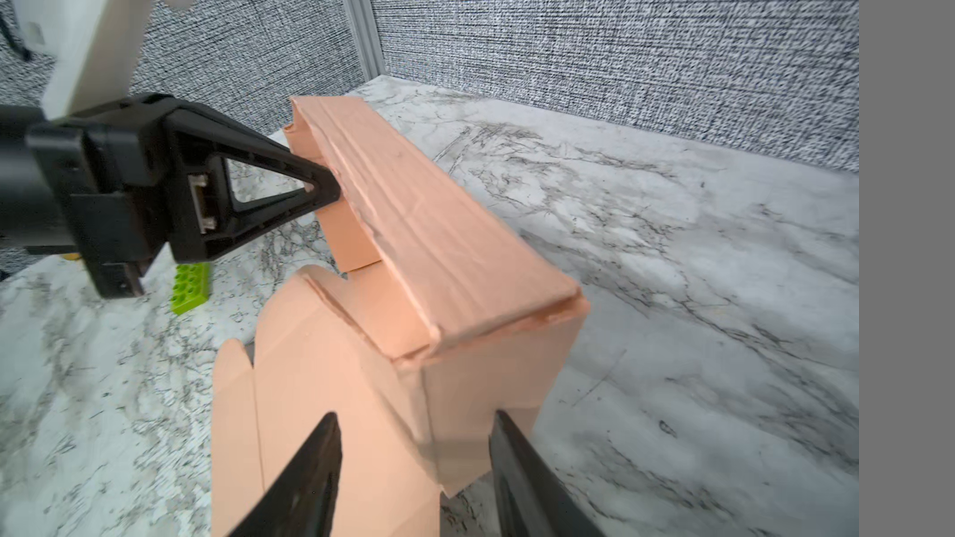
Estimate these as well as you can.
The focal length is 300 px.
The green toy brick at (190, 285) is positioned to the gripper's left.
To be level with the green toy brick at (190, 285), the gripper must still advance 21.3 cm.
